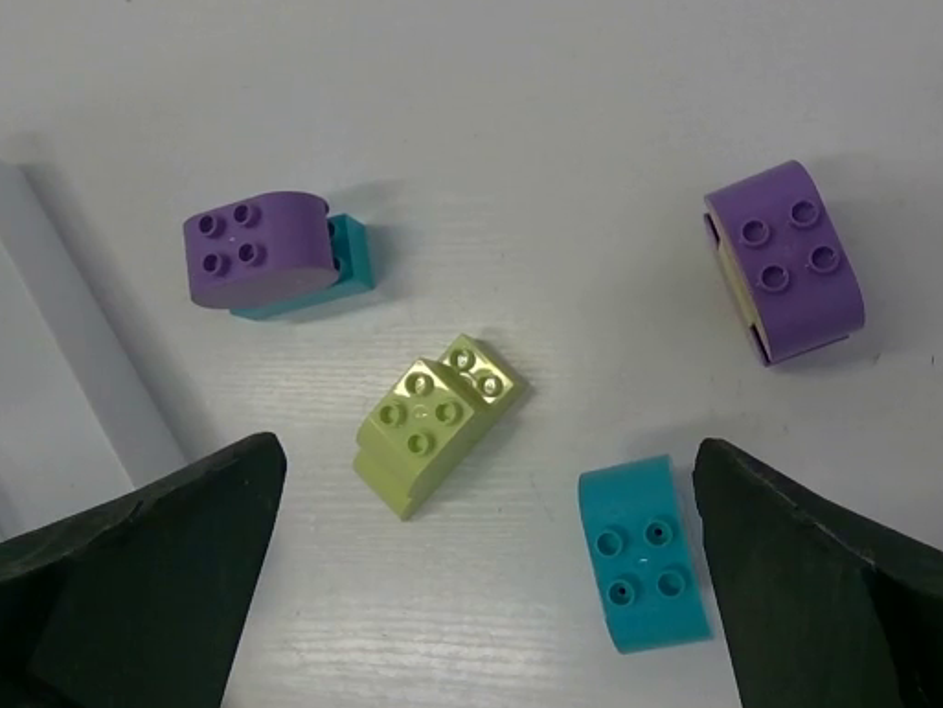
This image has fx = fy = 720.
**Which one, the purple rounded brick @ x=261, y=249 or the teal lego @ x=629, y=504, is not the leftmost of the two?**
the teal lego

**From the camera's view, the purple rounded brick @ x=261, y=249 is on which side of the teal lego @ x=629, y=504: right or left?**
left

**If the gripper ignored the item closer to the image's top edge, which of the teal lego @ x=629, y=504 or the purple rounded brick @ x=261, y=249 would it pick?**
the teal lego

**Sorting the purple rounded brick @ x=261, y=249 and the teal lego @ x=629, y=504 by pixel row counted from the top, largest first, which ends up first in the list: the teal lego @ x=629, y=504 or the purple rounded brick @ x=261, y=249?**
the teal lego

